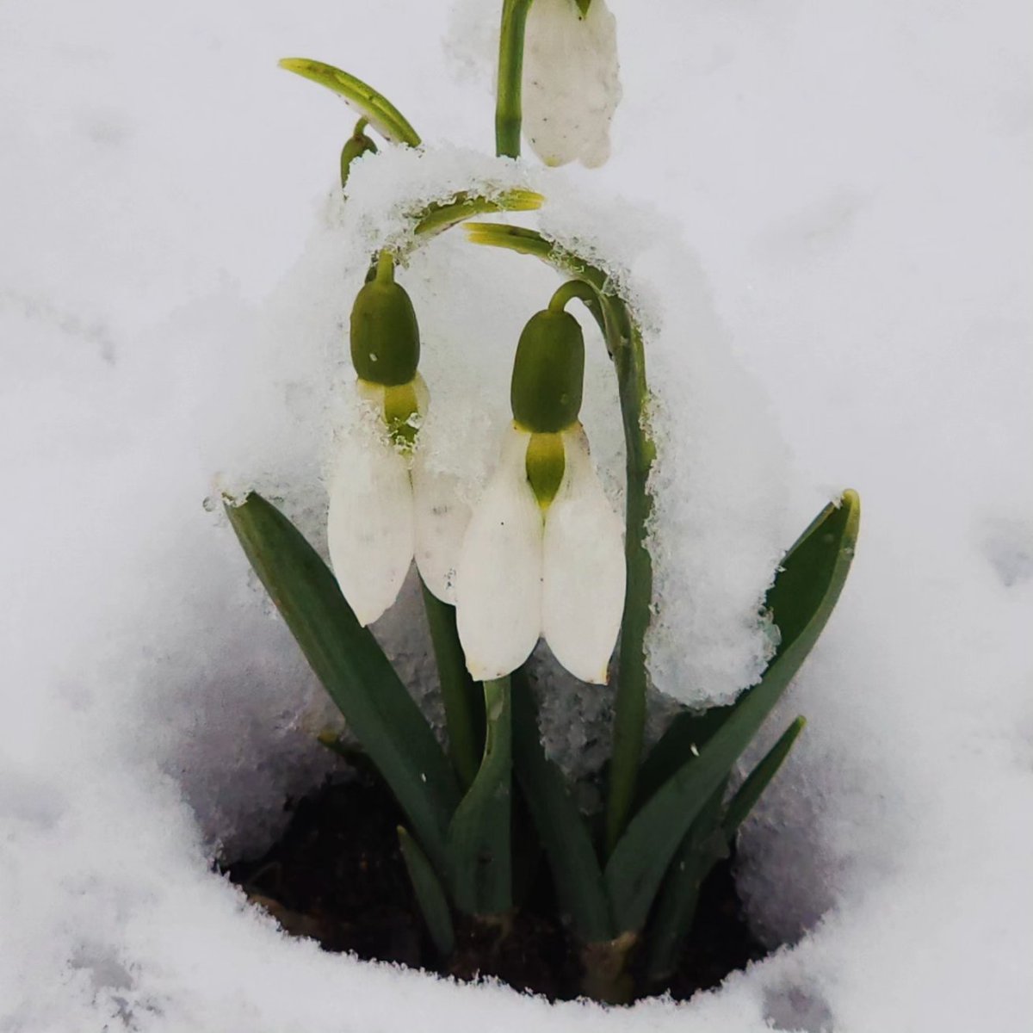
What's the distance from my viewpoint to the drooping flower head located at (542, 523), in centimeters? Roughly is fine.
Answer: 15
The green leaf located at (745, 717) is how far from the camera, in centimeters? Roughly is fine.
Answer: 18
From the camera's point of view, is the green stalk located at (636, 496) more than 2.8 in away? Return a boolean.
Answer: true
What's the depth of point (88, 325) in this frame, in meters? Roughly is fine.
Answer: 0.26
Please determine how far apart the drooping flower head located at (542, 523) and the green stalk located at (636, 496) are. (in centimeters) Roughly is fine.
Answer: 2
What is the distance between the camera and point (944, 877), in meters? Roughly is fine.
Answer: 0.18
